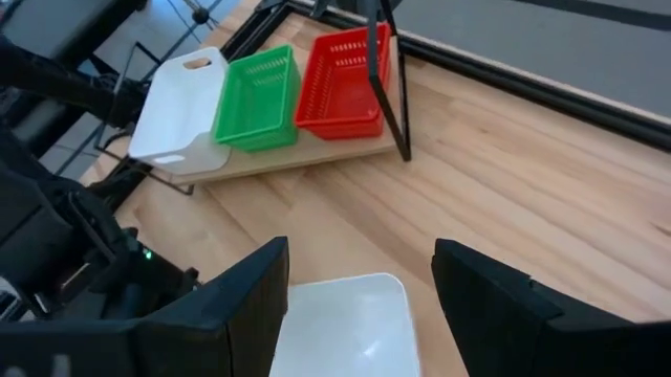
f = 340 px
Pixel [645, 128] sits 14.5 inches from the camera.
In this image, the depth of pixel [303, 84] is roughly 18.2 inches.
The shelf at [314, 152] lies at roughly 19.7 inches from the camera.
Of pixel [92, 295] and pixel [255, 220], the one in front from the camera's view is pixel [92, 295].
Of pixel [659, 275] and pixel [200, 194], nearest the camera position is pixel [659, 275].
